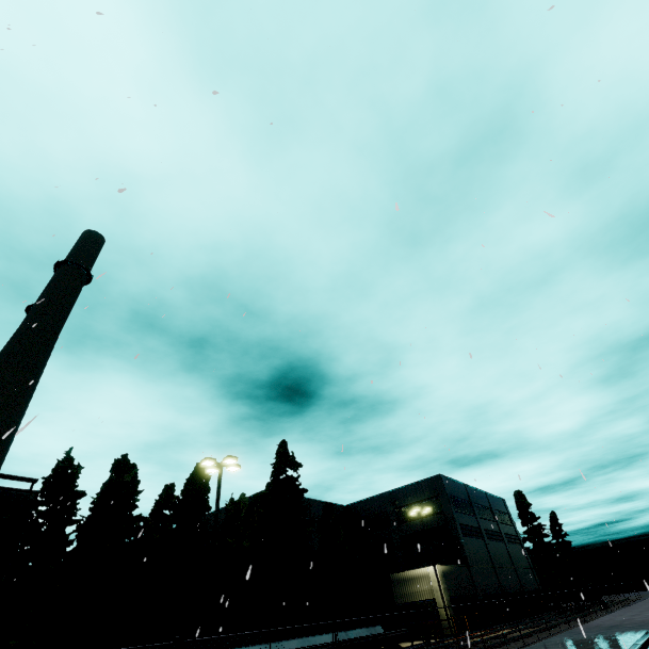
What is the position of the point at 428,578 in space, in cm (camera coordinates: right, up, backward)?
(1024, -2541, -3308)

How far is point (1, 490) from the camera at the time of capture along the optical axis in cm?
724

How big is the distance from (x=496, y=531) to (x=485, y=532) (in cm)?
467

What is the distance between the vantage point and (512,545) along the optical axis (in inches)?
2029

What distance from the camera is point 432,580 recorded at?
32.6 m

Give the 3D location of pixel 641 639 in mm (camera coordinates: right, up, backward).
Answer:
(14113, -14306, -15084)

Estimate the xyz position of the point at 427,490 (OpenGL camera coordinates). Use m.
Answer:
(13.64, -22.65, -44.74)

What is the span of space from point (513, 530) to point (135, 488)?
56936 millimetres

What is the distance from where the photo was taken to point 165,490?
141 feet

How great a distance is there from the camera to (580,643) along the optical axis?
16.6 meters

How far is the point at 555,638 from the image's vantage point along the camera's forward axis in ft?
63.4

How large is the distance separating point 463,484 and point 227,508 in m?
33.3

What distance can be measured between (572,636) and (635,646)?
7513mm

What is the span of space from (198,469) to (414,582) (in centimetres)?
2443

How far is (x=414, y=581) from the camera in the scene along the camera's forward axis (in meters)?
33.8

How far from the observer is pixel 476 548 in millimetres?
42022

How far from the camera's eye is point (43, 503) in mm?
32861
